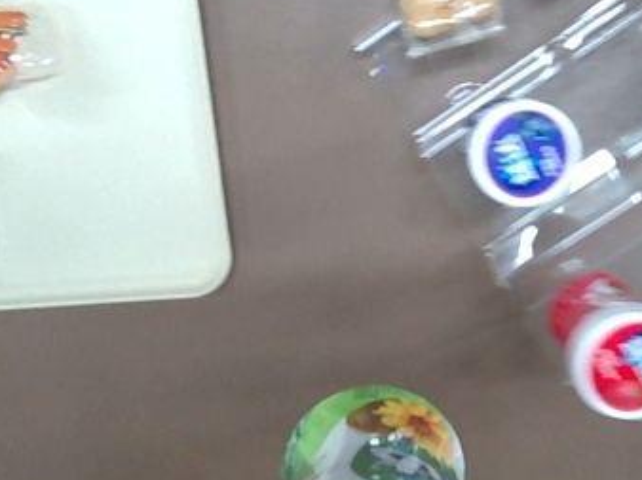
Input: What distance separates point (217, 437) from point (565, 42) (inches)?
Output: 16.2 inches
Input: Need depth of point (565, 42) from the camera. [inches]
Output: 20.2 inches
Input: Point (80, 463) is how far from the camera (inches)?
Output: 24.8 inches
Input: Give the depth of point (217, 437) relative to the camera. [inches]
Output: 24.0 inches
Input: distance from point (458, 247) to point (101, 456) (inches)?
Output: 13.5 inches
